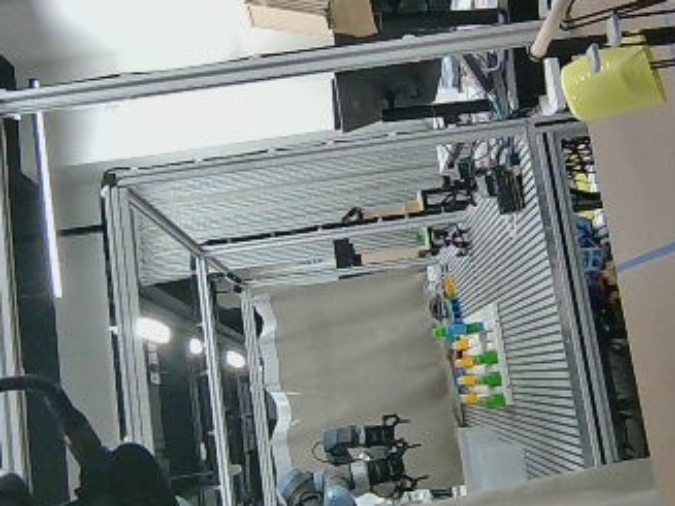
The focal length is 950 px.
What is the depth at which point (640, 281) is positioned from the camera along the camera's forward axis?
1316 millimetres

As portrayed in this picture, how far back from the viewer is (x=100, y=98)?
4.898 feet

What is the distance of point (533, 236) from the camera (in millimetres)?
2152

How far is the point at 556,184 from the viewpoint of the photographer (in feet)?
6.725

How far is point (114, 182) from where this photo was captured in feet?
7.162

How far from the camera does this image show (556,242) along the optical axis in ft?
6.691

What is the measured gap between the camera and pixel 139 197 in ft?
7.629
